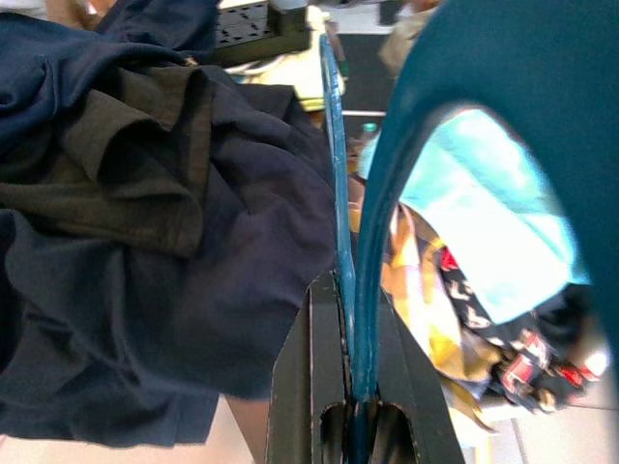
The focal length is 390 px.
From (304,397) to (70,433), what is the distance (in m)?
0.193

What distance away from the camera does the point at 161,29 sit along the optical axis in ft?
1.291

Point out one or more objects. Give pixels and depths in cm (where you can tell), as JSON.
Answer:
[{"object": "light blue cloth", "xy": [493, 222]}, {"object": "dark navy garment", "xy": [146, 243], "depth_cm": 21.4}]

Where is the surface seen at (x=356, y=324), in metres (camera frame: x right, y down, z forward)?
(0.008, 0.017, 0.069)

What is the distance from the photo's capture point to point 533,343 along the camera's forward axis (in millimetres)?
370

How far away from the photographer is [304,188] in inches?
11.11

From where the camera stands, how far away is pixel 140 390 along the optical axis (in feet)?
0.634

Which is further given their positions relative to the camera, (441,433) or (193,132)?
(193,132)

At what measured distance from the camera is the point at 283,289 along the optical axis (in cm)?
23.2

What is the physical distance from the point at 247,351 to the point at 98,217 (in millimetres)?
108

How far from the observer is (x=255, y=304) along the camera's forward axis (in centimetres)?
22.2

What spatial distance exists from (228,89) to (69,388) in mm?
233

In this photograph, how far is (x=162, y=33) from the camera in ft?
1.287

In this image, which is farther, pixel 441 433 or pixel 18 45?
pixel 18 45

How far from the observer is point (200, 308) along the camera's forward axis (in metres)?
0.213

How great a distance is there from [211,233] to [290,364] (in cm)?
17.3

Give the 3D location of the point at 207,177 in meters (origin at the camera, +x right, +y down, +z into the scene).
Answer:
(-0.066, -0.033, 0.253)

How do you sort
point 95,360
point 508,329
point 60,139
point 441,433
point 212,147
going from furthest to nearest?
1. point 508,329
2. point 212,147
3. point 60,139
4. point 95,360
5. point 441,433
